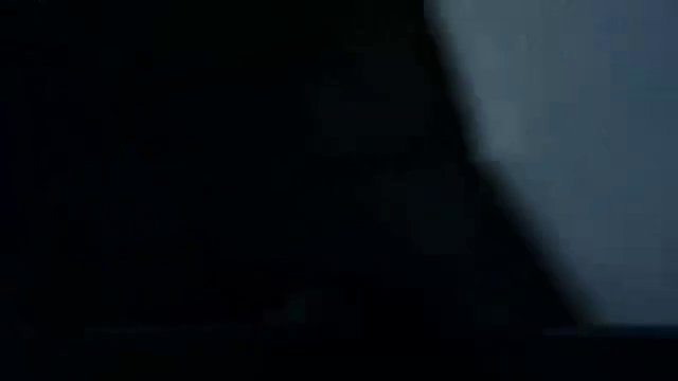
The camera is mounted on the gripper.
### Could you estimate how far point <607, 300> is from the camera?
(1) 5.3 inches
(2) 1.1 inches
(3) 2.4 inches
1

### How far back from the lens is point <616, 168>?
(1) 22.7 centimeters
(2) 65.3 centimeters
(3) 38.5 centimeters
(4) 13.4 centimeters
4

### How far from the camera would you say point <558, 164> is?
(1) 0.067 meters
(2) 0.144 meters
2

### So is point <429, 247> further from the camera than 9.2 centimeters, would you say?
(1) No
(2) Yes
2

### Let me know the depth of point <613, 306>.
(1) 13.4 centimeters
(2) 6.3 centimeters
1

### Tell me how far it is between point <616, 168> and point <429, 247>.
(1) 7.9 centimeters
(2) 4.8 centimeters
1

